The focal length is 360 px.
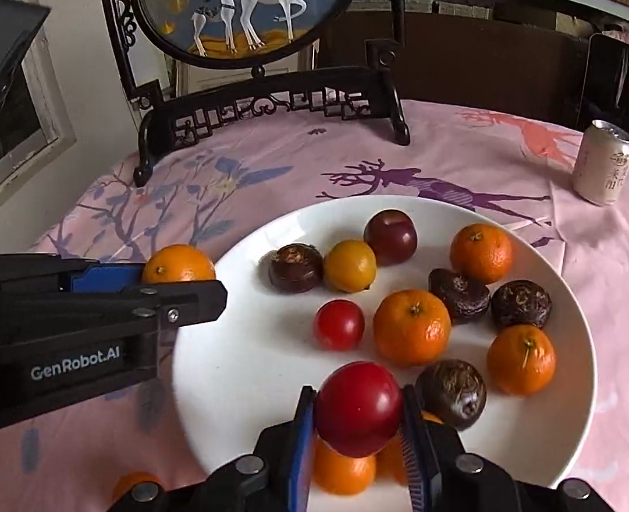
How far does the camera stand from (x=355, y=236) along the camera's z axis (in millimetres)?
286

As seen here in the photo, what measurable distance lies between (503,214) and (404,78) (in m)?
0.889

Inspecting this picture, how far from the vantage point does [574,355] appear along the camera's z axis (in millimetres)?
165

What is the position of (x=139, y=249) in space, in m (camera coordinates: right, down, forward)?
(-0.187, -0.013, 0.352)

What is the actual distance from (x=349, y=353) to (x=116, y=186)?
1.527 ft

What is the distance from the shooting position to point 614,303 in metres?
0.209

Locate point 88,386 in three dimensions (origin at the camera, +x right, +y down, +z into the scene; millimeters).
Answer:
(-56, 29, 70)

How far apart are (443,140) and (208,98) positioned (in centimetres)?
33.6

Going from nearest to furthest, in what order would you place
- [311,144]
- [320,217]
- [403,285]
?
[403,285] → [320,217] → [311,144]

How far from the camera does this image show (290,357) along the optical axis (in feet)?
0.721

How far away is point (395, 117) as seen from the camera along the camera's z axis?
449 millimetres

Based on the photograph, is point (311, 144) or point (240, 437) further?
point (311, 144)

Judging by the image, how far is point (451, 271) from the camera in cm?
22.7

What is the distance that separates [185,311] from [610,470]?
242 millimetres

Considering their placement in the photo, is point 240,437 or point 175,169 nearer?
point 240,437

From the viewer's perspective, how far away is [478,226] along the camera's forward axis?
0.763 ft

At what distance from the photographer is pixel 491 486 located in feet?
0.181
